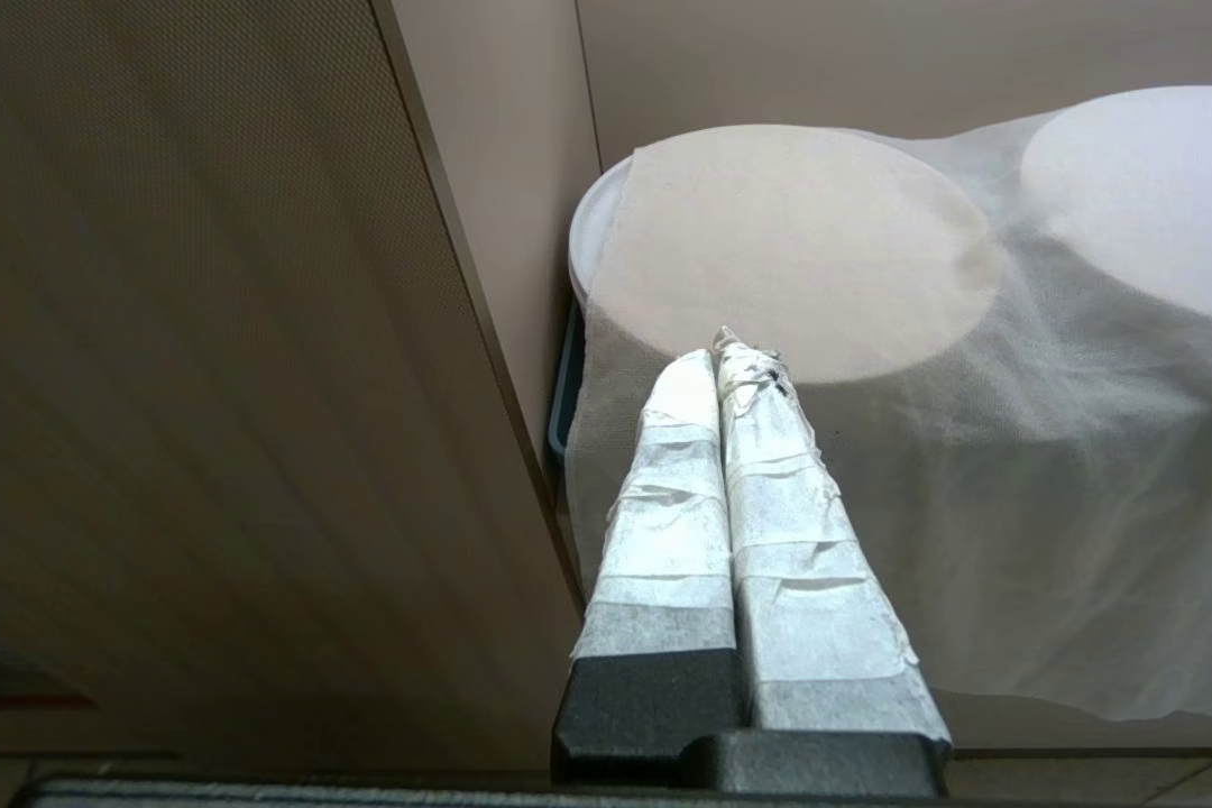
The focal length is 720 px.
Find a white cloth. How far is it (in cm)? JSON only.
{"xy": [1002, 473], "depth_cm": 35.4}
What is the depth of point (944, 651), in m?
0.464
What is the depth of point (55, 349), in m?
0.292
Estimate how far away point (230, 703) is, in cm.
56.7
